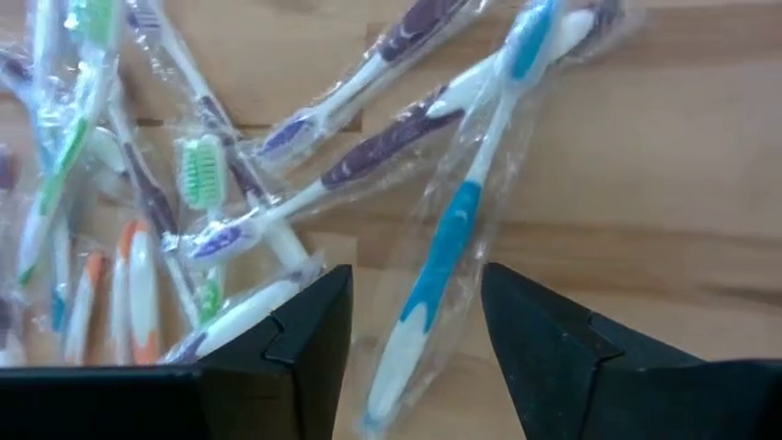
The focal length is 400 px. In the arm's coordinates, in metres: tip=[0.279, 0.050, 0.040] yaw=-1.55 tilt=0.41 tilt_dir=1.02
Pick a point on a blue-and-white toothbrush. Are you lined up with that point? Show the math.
Blue-and-white toothbrush: at (455, 226)
Spot straight below the gripper: (455, 251)
Gap right in the picture ≈ 0.000 m
Gap up in the picture ≈ 0.009 m
Picture right, in the arm's axes = (cos(yaw), sin(yaw)) = (cos(-1.55), sin(-1.55)) = (0.021, -1.000)
Picture up, in the arm's axes = (-sin(yaw), cos(yaw)) = (1.000, 0.021)
Move = gap right × picture right + gap up × picture up = 0.000 × (0.021, -1.000) + 0.009 × (1.000, 0.021) = (0.009, 0.000) m
Goal = tip + move = (0.279, 0.050) + (0.009, 0.000) = (0.288, 0.050) m
Length of the move = √(0.009² + 0.000²) = 0.009 m
Lined up (within 0.02 m)? 0.009 < 0.02, so yes
